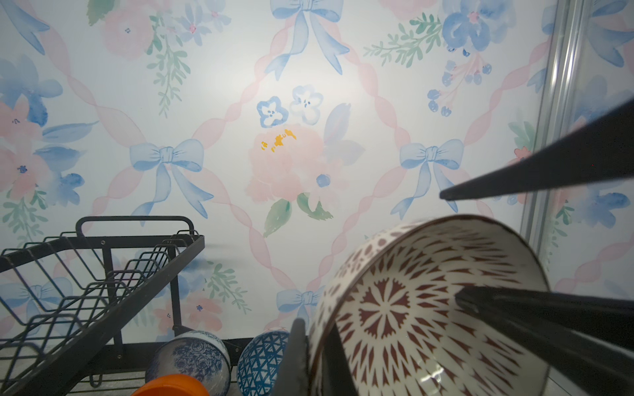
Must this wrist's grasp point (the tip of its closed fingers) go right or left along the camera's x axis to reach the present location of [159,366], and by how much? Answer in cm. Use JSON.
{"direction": "left", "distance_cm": 22.8}

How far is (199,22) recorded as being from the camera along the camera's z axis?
42.6 cm

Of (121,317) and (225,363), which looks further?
(225,363)

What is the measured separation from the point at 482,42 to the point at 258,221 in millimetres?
589

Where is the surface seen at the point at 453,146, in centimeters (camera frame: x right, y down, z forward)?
(31.4, -11.8, 49.1)

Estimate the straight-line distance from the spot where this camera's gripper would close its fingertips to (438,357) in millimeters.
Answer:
80

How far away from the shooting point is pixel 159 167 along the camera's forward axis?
1.482 ft

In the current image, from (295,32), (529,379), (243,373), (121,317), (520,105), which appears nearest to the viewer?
(529,379)

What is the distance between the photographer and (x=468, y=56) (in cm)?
46.5

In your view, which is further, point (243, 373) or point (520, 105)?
point (520, 105)

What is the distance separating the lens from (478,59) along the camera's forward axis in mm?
466

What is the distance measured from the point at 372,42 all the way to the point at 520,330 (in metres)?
0.518

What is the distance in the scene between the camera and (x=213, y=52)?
434mm

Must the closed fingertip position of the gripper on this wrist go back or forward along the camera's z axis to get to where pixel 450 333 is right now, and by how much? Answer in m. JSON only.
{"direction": "forward", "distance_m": 0.027}

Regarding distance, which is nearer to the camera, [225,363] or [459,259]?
[459,259]

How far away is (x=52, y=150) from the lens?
429mm

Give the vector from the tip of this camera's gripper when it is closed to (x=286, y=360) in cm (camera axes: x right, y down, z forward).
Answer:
(-0.7, -0.5, -2.4)

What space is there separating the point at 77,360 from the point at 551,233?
75.4 cm

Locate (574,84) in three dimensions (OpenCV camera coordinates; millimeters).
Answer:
(523, -222, 442)

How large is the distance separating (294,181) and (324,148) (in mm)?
92

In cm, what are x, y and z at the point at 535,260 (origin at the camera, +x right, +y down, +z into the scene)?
(9.4, 2.2, 9.3)

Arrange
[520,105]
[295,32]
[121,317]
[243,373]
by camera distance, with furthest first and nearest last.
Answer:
[520,105] > [295,32] > [243,373] > [121,317]

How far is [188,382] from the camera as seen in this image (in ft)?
0.875

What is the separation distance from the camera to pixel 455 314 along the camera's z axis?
0.399 ft

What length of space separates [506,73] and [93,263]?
0.949 metres

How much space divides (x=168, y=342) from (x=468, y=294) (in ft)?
1.266

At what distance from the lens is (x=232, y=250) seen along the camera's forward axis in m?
0.486
